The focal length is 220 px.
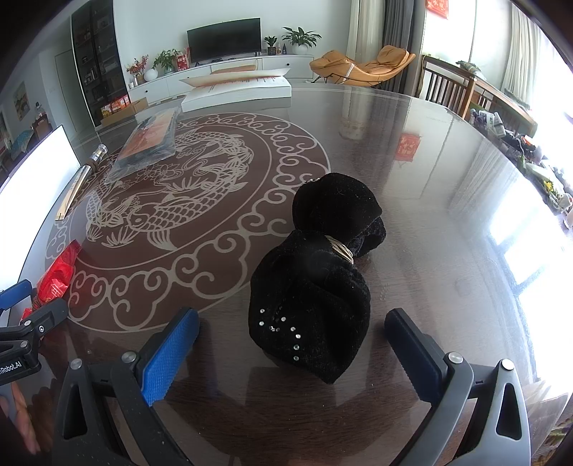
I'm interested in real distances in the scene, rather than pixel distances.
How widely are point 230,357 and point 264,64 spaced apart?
112.63 inches

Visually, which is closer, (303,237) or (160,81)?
(303,237)

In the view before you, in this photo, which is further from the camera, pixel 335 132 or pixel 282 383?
pixel 335 132

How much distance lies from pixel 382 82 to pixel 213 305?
2.67 m

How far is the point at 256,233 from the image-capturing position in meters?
0.15

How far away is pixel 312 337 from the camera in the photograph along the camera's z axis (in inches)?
2.94

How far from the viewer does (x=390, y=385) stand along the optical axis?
0.09 meters

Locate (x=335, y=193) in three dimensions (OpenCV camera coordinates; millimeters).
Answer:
(25, -28, 117)

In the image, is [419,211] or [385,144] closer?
[419,211]

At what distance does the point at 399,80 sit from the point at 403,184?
98.63 inches

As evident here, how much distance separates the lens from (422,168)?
0.674 feet

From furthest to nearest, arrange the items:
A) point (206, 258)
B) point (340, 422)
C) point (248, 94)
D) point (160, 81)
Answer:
point (160, 81) > point (248, 94) > point (206, 258) > point (340, 422)

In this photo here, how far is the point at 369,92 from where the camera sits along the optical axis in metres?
0.39

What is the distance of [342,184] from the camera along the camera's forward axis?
11.9cm

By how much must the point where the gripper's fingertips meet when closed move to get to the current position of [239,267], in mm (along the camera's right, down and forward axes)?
(-32, -23, 4)

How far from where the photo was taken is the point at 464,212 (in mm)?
167

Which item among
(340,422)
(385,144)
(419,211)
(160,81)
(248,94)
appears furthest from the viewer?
(160,81)

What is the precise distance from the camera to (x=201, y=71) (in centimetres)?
186.5

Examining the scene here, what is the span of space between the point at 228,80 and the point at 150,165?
29.1 centimetres

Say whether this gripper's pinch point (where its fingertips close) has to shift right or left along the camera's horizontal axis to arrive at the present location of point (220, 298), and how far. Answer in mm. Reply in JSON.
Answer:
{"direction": "left", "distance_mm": 41}

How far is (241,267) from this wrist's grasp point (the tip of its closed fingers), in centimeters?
3.9

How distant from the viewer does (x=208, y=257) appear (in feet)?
0.45

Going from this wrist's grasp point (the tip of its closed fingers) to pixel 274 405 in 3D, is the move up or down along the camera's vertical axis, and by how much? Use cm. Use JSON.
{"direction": "down", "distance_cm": 4.1}

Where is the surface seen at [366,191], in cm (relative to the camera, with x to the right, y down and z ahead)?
(4.3, -3.1, 11.7)

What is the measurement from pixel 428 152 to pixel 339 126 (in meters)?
0.13

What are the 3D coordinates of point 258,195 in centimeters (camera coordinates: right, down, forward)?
(-2.5, -4.1, 17.3)

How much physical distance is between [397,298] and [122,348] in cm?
17.5
